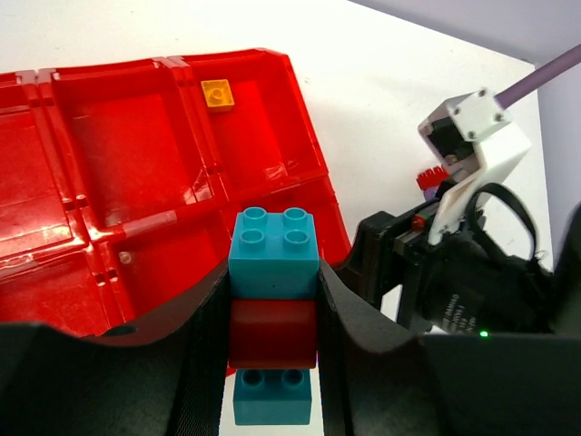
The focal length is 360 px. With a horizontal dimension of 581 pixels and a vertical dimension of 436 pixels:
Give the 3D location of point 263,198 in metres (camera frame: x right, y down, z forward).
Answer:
(-0.026, -0.022, 0.367)

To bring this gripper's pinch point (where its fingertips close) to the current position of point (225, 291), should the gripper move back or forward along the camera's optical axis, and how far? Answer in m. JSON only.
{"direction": "back", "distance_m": 0.032}

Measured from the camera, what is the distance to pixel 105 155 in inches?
14.58

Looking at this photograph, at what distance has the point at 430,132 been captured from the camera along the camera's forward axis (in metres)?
0.186

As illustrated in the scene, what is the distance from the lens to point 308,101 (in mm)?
486

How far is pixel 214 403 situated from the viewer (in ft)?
0.336

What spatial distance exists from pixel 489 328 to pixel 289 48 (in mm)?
428

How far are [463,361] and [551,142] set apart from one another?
86.0cm

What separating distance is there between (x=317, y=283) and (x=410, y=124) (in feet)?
1.638

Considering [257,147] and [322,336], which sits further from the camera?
[257,147]

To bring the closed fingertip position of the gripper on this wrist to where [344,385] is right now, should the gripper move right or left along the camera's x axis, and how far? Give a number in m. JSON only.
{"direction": "right", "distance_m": 0.017}

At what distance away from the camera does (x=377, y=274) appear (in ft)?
0.667

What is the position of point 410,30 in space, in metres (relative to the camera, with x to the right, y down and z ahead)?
(0.199, -0.311, 0.577)

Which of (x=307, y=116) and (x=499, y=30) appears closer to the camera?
(x=307, y=116)

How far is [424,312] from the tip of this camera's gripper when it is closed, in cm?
11.5

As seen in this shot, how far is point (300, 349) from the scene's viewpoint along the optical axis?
0.122m

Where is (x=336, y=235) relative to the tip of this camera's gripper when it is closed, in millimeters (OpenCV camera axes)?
(59, 0, 256)

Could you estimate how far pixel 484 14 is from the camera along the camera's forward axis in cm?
57.8

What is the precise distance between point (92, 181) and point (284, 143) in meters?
0.216

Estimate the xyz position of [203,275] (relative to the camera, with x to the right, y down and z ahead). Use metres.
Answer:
(-0.096, 0.062, 0.400)

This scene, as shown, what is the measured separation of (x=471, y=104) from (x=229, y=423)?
15.67 inches

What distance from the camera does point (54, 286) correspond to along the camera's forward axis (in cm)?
34.2

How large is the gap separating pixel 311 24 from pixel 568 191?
1.894ft

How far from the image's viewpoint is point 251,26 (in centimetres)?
46.1

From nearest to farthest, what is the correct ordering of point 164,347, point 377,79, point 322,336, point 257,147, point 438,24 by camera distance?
1. point 164,347
2. point 322,336
3. point 257,147
4. point 377,79
5. point 438,24

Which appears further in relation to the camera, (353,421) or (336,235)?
(336,235)

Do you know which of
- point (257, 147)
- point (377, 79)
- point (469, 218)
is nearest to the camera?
point (469, 218)
